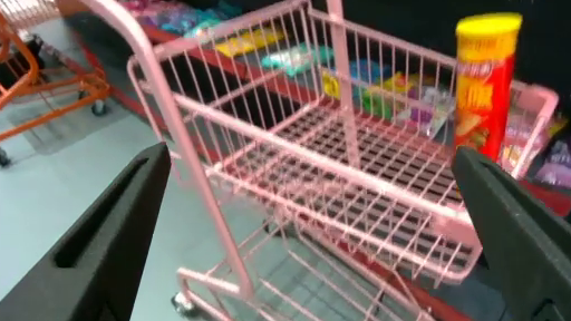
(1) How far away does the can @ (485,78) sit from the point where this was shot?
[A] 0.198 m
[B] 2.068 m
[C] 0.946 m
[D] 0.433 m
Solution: [D] 0.433 m
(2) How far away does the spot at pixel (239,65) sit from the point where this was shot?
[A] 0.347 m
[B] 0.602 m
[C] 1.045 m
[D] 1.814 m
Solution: [C] 1.045 m
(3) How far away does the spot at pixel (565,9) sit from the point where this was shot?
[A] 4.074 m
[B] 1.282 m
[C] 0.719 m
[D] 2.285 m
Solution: [C] 0.719 m
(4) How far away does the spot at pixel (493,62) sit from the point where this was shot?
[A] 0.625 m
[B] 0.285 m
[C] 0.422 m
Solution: [C] 0.422 m
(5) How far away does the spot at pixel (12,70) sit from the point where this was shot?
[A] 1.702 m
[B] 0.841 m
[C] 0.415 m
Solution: [A] 1.702 m
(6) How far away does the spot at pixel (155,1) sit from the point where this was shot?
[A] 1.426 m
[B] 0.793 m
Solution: [A] 1.426 m
